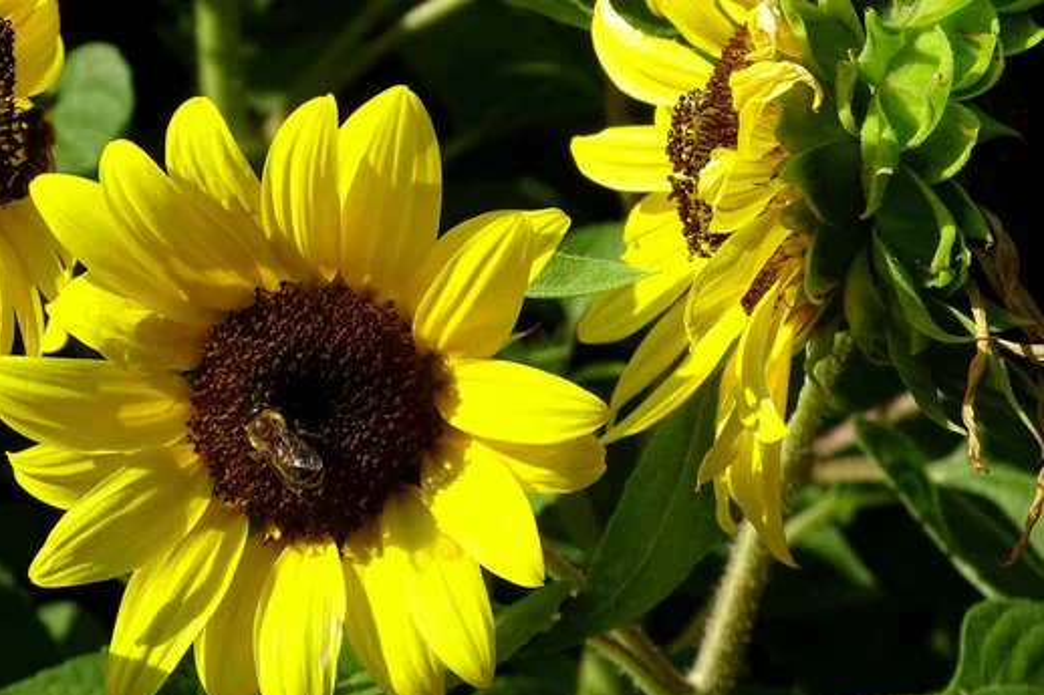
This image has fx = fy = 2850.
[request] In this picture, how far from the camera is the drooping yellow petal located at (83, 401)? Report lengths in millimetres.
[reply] 431 millimetres
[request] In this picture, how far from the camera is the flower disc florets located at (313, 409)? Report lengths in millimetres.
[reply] 452 millimetres
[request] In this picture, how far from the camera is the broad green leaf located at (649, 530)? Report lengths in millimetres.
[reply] 450 millimetres
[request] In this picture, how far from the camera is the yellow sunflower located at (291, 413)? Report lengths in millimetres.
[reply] 453 millimetres
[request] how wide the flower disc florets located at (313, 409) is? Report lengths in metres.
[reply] 0.040 metres
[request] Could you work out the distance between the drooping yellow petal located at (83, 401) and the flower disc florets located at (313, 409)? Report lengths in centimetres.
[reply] 4.0 centimetres
